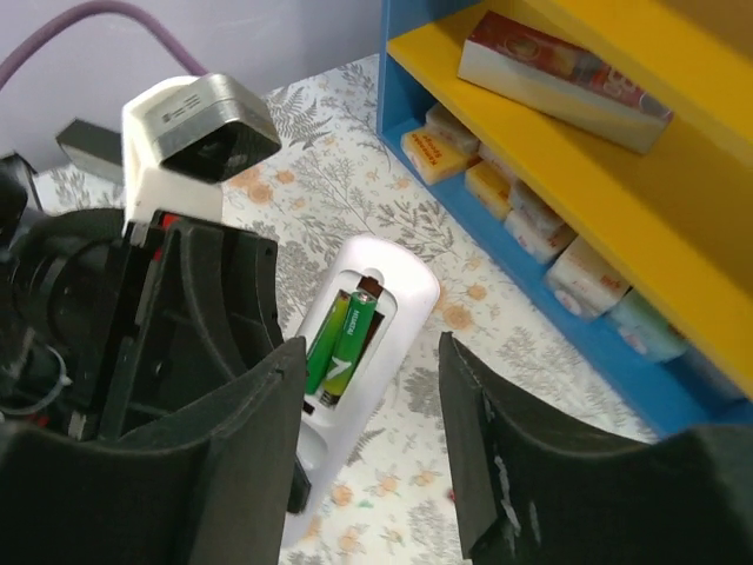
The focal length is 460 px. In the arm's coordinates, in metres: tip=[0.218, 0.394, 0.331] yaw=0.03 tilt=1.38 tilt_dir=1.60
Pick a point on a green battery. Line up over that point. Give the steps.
Green battery: pixel (361, 306)
Spot straight below the gripper: (371, 379)
Error right in the picture ≈ -0.004 m
Error up in the picture ≈ 0.023 m
Picture right, in the arm's axes = (cos(yaw), sin(yaw)) = (cos(0.03), sin(0.03)) = (1.000, 0.030)
Picture up, in the arm's axes = (-sin(yaw), cos(yaw)) = (-0.030, 1.000)
Move = error right · picture right + error up · picture up = -0.004 · (1.000, 0.030) + 0.023 · (-0.030, 1.000) = (-0.005, 0.023) m
New position = tip + move = (0.218, 0.394) + (-0.005, 0.023) = (0.213, 0.417) m
Length of the move = √((-0.005)² + 0.023²) = 0.024 m
Lined up before moving (within 0.02 m)? 0.024 ≥ 0.02, so no
